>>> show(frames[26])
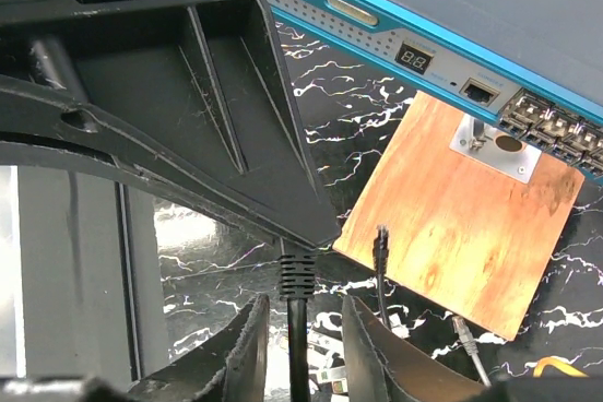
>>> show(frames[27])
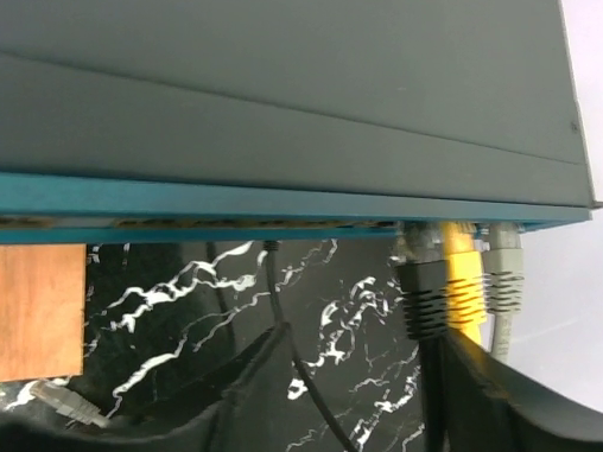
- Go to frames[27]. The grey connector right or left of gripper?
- left
